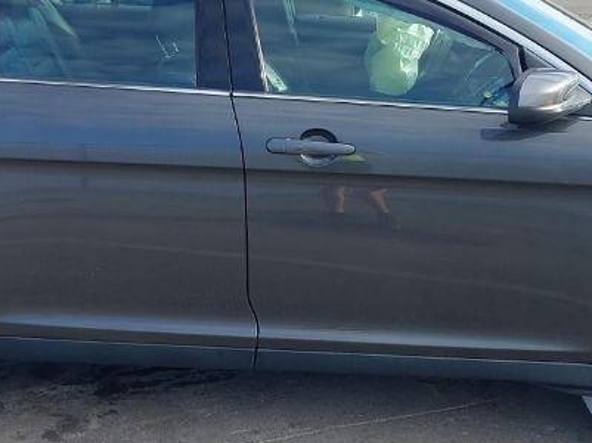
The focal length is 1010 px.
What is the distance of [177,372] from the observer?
3922 mm

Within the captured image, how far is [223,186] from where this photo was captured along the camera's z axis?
317 cm

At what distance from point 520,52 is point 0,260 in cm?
182

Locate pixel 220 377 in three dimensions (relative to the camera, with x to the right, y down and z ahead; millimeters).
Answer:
(-288, 592, 3907)

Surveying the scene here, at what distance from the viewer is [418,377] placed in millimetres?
3533

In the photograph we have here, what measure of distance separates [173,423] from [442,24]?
165cm

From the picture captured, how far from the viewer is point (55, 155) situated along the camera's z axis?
10.5 ft

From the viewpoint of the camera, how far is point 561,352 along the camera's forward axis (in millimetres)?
3287

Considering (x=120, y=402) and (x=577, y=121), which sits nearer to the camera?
(x=577, y=121)

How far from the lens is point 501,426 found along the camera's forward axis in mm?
3569

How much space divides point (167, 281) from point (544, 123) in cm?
129

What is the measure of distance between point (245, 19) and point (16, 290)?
1.17 metres

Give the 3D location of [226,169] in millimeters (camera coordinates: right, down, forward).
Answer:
(-216, -164, 3148)

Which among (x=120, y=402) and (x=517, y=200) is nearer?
(x=517, y=200)

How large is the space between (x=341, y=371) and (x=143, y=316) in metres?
0.68

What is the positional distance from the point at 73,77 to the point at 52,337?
2.87 feet

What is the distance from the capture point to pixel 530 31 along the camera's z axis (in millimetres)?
3258

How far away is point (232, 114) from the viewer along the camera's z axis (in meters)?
3.16

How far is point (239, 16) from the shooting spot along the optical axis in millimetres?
3256

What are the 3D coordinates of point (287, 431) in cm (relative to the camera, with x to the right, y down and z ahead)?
(-3, 72, 353)
